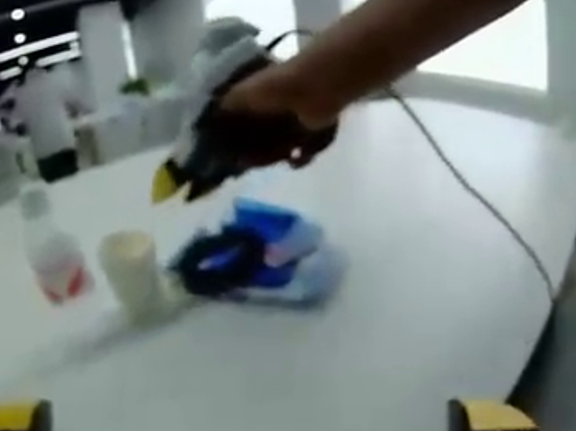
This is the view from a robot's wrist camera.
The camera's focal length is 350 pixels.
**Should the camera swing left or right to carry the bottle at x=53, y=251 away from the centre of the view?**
Right.

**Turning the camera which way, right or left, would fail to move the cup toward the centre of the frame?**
Right.

